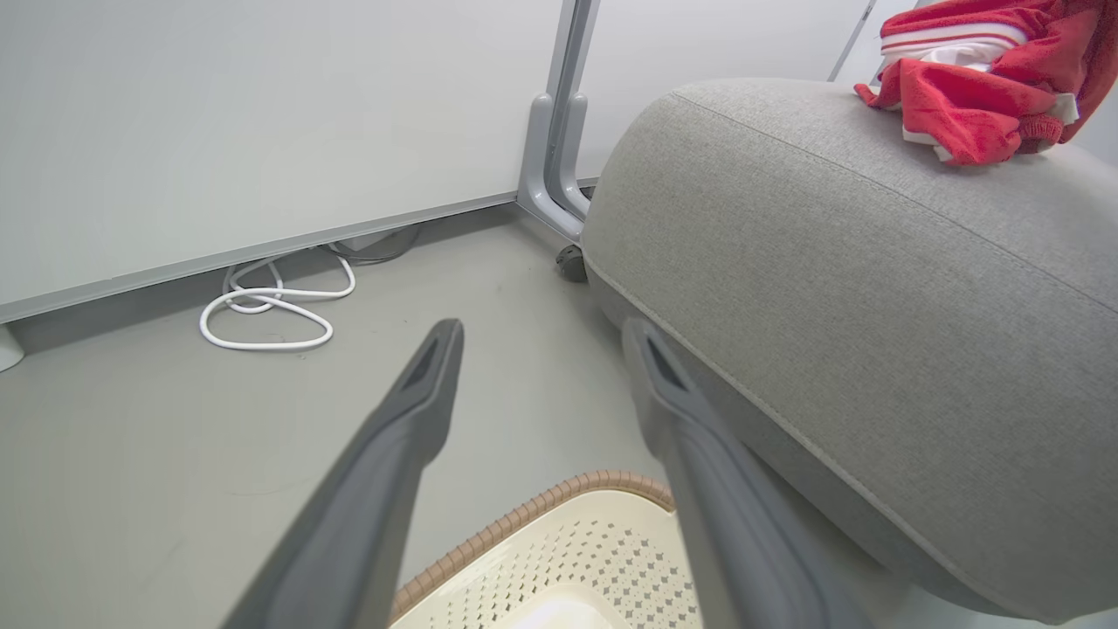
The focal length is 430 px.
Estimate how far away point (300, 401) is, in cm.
45.4
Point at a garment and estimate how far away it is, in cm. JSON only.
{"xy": [999, 75], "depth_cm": 33.1}
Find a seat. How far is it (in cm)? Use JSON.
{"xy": [875, 286], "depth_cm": 31.3}
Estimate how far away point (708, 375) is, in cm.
45.3
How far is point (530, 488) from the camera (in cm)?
43.4
